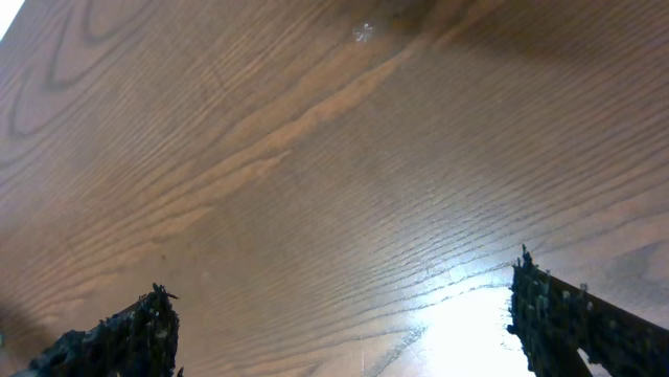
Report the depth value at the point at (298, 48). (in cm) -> Estimated at 28.3 cm.
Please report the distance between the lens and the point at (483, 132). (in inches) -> Maybe 9.4 in.
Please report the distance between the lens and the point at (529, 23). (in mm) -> The depth is 218 mm.
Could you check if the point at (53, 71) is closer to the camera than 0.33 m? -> No.
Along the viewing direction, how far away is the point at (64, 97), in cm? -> 41.0 cm from the camera.
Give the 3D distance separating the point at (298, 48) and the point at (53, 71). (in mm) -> 339 mm or so.
